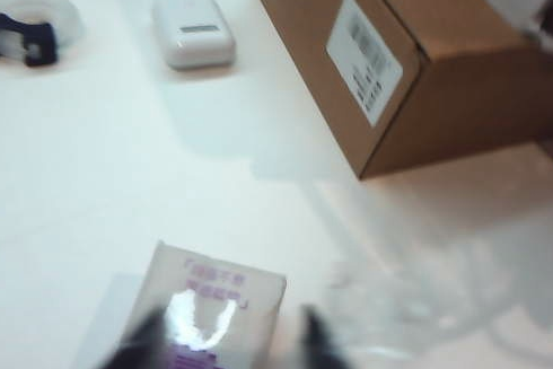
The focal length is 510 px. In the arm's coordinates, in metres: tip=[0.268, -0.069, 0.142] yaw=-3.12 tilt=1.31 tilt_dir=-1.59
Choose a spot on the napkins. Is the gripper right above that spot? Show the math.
Napkins: at (207, 322)
Going straight down, the gripper lands: below the image
Offset right in the image: about -0.004 m
Offset up in the image: about 0.036 m
Image right, in the arm's axes = (cos(yaw), sin(yaw)) = (cos(-3.12), sin(-3.12)) = (-1.000, -0.022)
Image up, in the arm's axes = (-sin(yaw), cos(yaw)) = (0.022, -1.000)
Move = offset right * image right + offset up * image up = -0.004 * (-1.000, -0.022) + 0.036 * (0.022, -1.000) = (0.005, -0.036) m
Goal = tip + move = (0.268, -0.069) + (0.005, -0.036) = (0.273, -0.105) m
Distance to move = sqrt(0.005^2 + (-0.036)^2) = 0.036 m
Lined up (within 0.02 m)? 0.036 >= 0.02, so no
